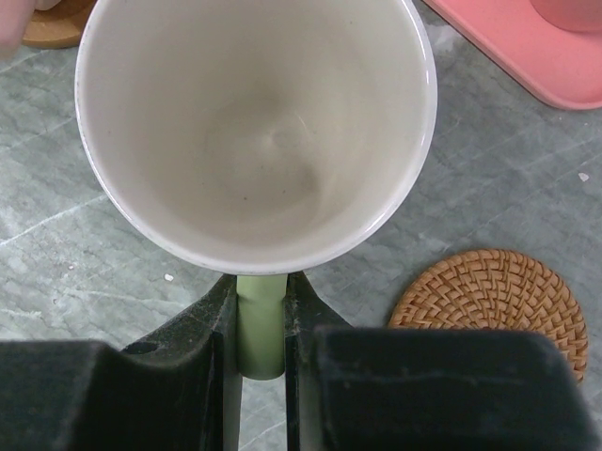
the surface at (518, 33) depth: 8.0 in
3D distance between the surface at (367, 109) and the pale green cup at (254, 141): 1.8 in
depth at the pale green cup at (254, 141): 5.7 in
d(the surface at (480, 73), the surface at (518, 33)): 1.0 in
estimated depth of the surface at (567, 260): 8.6 in
